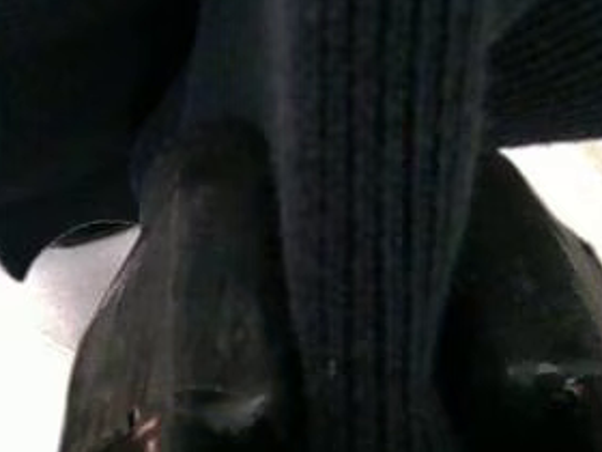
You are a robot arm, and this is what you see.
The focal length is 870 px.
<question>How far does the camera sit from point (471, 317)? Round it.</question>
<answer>6cm from the camera.</answer>
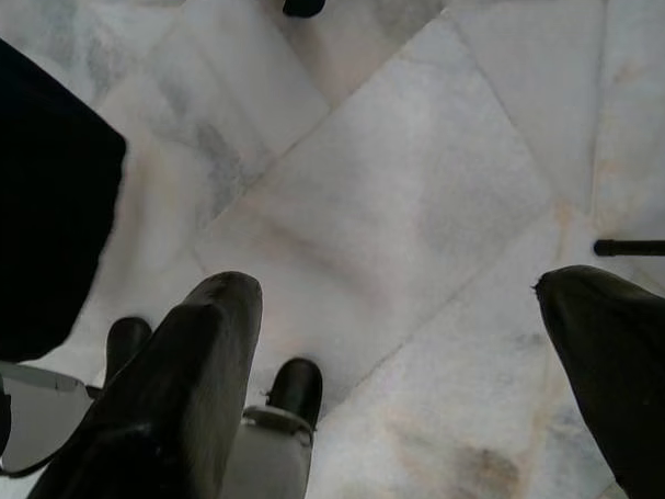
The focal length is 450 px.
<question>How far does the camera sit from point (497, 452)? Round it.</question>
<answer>63cm from the camera.</answer>
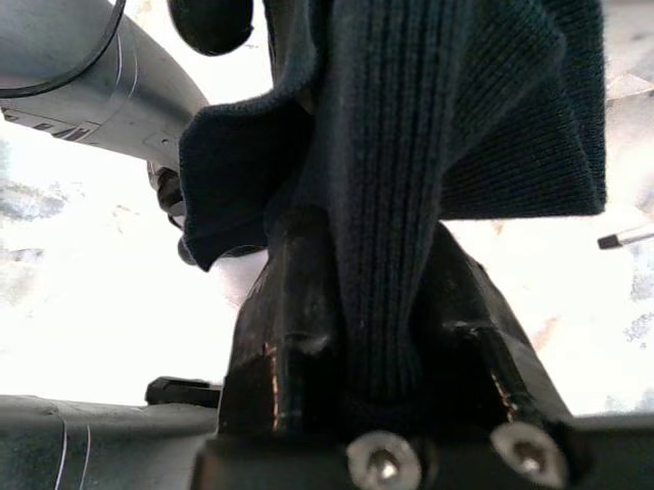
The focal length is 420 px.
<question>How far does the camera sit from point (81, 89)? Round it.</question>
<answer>24cm from the camera.</answer>
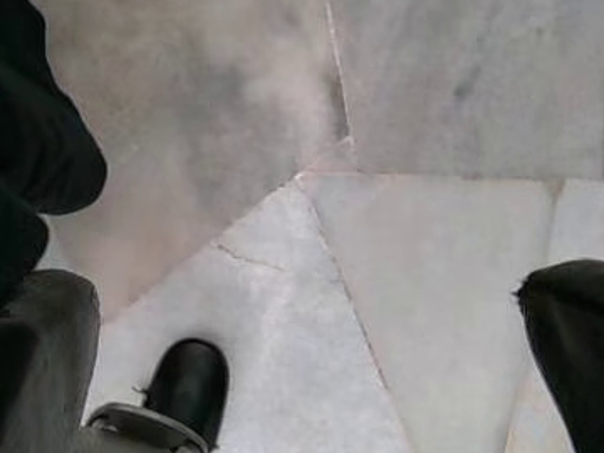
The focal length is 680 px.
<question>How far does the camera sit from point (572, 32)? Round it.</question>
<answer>67cm from the camera.</answer>
